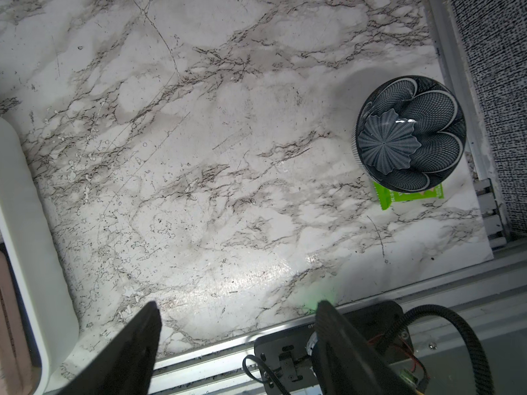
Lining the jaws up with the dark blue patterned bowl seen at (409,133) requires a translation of 21 centimeters to the right and 3 centimeters up.
